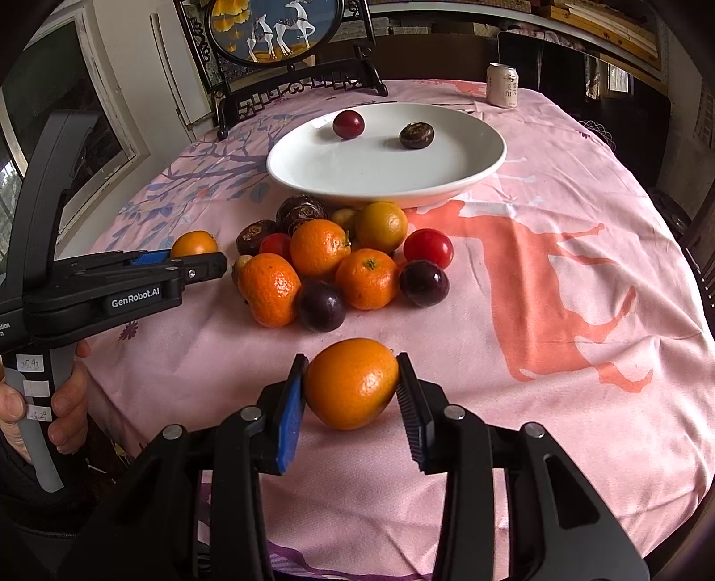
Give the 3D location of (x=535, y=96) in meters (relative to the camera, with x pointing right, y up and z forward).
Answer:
(0.446, 0.480, 0.433)

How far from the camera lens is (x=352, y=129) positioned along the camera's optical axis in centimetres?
30.2

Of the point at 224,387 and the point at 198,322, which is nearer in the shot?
the point at 224,387

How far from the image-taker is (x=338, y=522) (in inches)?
3.62

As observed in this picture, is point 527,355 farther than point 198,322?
No

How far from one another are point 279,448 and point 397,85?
2.430 feet

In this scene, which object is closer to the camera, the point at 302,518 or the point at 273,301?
the point at 302,518

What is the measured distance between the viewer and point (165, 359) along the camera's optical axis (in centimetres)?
16.8

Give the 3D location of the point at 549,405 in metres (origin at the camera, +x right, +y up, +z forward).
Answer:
(0.098, -0.057, 0.104)

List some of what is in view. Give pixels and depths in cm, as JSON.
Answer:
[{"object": "dark stand", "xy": [299, 83], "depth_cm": 49.8}]

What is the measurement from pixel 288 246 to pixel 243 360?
83mm

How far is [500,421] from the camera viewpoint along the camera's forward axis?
0.362 ft

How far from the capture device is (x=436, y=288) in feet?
0.481

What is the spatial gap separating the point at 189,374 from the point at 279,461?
13.2 centimetres

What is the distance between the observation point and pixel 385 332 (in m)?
0.160

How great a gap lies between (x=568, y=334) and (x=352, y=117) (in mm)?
325

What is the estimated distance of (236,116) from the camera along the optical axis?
0.522 m

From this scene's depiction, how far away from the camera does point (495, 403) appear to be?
4.52 inches
